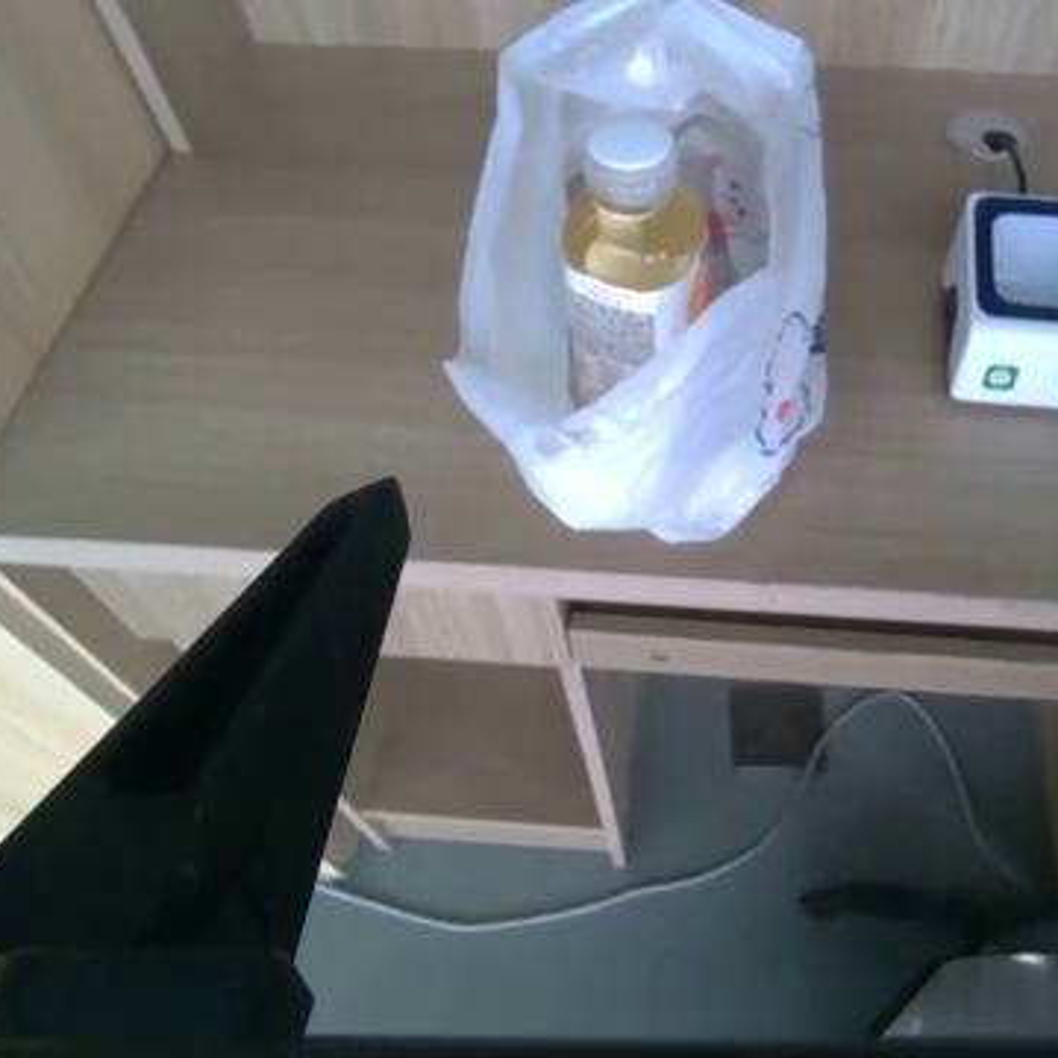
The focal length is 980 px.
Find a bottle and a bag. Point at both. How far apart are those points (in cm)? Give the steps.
Bottle: pixel (639, 216), depth ≈ 42.0 cm
Bag: pixel (659, 459), depth ≈ 42.0 cm
Gap across the image ≈ 10.6 cm
Depth gap = 42.0 - 42.0 = 0.0 cm
Straight-line distance = √(gap across the image² + depth gap²) = √(10.6² + 0.0²) = 10.6 cm
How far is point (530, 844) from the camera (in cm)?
111.6
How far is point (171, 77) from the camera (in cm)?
66.3
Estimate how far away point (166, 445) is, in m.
0.549
